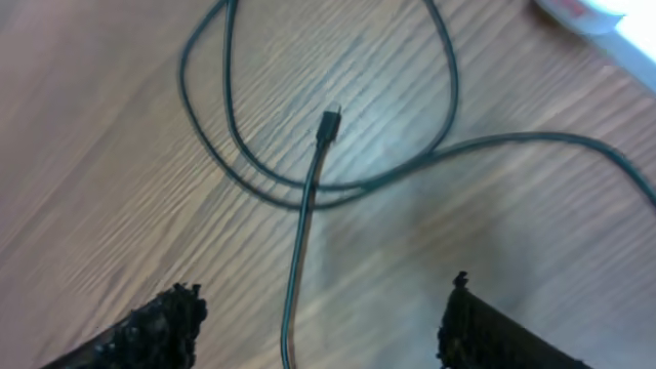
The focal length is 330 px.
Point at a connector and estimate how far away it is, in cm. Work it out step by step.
Pixel: (329, 127)
Endpoints: (323, 143), (337, 103)
Span in the image = sqrt((337 - 323)^2 + (143 - 103)^2) = 42 px
Physical span ≈ 3.0 cm
Distance = focal length * physical span / span in the image = 330 * 3.0 / 42 = 23.6 cm
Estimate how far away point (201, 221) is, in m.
0.256
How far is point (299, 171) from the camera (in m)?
0.237
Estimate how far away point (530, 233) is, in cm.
20.5
